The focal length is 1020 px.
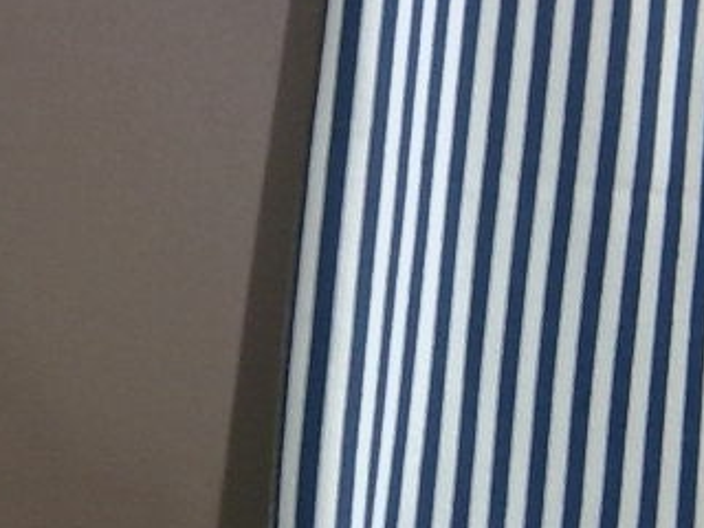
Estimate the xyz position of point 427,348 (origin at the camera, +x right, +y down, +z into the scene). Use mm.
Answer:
(13, 14, 173)

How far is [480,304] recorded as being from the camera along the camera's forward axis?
0.18 metres

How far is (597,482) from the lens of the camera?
6.91 inches

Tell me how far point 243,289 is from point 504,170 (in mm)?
49

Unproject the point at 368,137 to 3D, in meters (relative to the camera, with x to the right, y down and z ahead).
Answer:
(0.003, -0.021, 0.171)

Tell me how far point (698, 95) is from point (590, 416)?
0.06 m

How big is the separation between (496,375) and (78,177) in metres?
0.08

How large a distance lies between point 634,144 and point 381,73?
0.04 metres

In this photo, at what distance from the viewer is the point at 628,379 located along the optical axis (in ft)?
0.58

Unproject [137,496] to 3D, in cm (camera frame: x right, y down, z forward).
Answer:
(-3.5, 3.8, 16.3)

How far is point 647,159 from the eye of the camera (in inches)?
7.12

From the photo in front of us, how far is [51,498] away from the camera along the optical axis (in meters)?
0.16

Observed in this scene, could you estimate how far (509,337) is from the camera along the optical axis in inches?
6.92

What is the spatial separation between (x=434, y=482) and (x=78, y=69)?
90mm

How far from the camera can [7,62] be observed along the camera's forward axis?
0.17 meters

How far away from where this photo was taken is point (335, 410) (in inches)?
6.41

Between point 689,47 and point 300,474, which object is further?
point 689,47

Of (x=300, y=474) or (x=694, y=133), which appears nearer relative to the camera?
(x=300, y=474)

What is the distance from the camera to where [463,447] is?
173 mm
